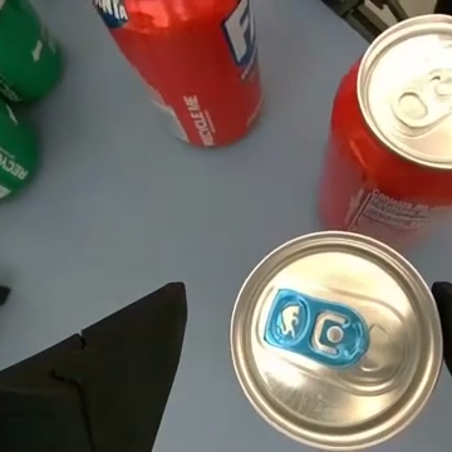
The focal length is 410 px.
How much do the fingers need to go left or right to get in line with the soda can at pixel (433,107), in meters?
0.043 m right
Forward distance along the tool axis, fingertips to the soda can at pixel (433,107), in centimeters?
4.0 cm
